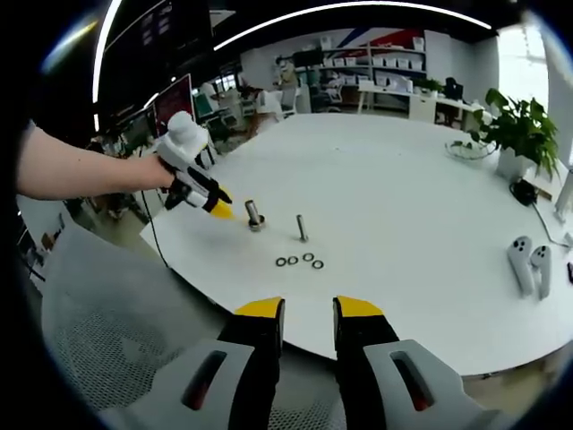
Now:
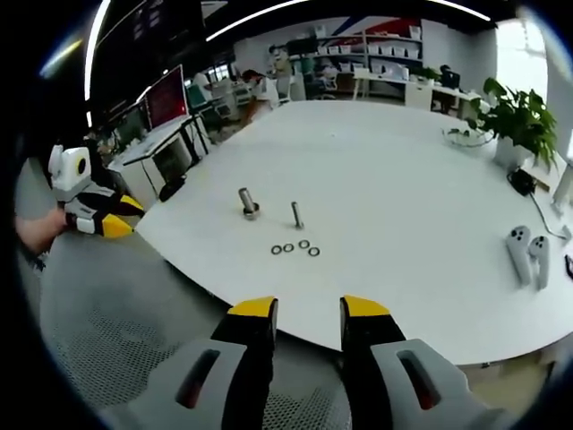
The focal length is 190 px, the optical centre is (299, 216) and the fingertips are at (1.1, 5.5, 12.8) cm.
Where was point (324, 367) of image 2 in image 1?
[325, 378]
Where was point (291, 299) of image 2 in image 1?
[295, 311]
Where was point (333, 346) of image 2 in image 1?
[335, 357]
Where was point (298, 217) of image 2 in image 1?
[303, 230]
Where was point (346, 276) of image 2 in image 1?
[349, 288]
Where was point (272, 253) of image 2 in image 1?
[276, 265]
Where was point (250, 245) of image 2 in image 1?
[254, 256]
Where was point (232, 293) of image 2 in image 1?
[233, 302]
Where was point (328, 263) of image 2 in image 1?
[331, 276]
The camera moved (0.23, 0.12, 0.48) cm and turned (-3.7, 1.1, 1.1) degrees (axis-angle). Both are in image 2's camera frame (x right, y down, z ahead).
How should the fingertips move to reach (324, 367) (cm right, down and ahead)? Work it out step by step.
In image 1: (325, 378)
Lens distortion: too large to triangulate
Estimated depth: about 18.1 cm
Right of the camera: about 3.2 cm
Down from the camera: about 19.0 cm
From the fingertips = (right, down, depth) - fingertips = (3.2, 19.0, 18.1) - (1.1, 5.5, 12.8) = (2.1, 13.5, 5.3) cm
Between the fingers? no
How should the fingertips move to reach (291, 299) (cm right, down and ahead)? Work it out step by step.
In image 1: (295, 311)
Lens distortion: small
With the camera's turn undone = (295, 311) rotated by (3.7, -1.1, -1.1) degrees = (293, 296)
Disparity in y = 296 - 299 = -3 px, too small to triangulate
Estimated depth: about 25.7 cm
Right of the camera: about -1.1 cm
Down from the camera: about 12.1 cm
From the fingertips = (right, down, depth) - fingertips = (-1.1, 12.1, 25.7) - (1.1, 5.5, 12.8) = (-2.2, 6.6, 12.9) cm
Between the fingers? no
